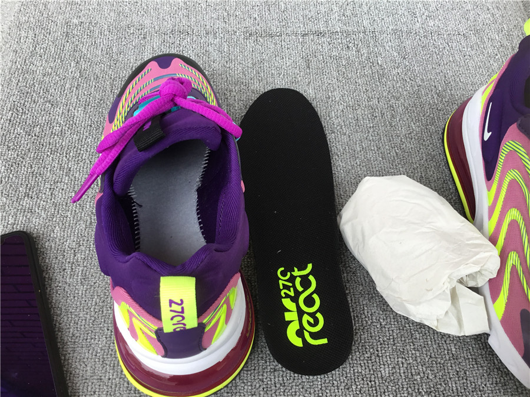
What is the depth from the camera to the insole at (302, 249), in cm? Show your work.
Opposite edges: (276, 89), (313, 376)
Actual span across the view: about 22.2 cm
Span in pixels = sqrt((313 - 276)^2 + (376 - 89)^2) = 289 px
Focal length: about 470 px
Distance = focal length * actual span / span in pixels = 470 * 22.2 / 289 = 36.1 cm
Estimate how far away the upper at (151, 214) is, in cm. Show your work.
Opposite edges: (150, 58), (176, 374)
Actual span across the view: about 21.2 cm
Span in pixels = sqrt((176 - 150)^2 + (374 - 58)^2) = 317 px
Distance = focal length * actual span / span in pixels = 470 * 21.2 / 317 = 31.4 cm
